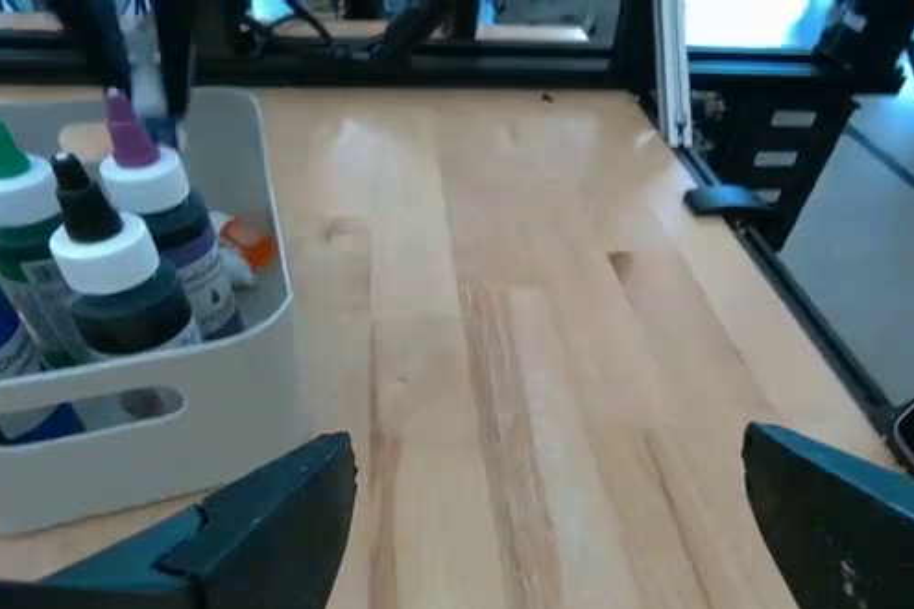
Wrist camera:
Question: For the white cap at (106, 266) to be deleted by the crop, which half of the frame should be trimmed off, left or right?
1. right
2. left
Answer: 2

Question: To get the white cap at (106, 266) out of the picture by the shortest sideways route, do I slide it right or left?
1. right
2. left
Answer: 2

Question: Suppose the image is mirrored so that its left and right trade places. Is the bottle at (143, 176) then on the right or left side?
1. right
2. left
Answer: 1

